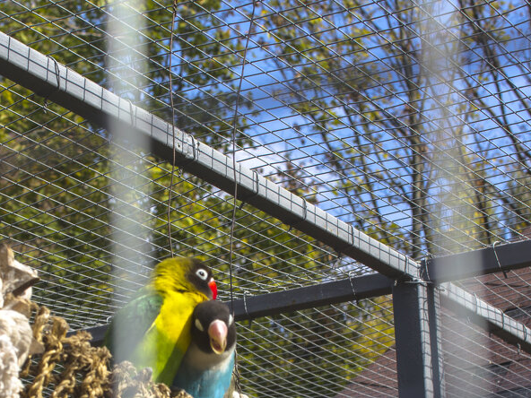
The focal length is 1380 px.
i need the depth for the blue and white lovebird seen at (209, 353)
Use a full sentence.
The z-distance from the camera to the blue and white lovebird seen at (209, 353) is 127.4 cm.
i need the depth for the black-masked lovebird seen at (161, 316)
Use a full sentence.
The z-distance from the camera to the black-masked lovebird seen at (161, 316) is 129.1 cm.
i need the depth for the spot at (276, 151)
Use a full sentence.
The z-distance from the camera to the spot at (276, 151) is 146.8 cm.
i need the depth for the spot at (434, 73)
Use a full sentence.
The z-distance from the camera to the spot at (434, 73) is 137.4 cm.
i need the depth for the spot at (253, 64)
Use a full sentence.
The z-distance from the camera to the spot at (253, 64) is 136.5 cm.
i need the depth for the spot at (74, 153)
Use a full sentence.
The z-distance from the camera to the spot at (74, 153) is 145.1 cm.
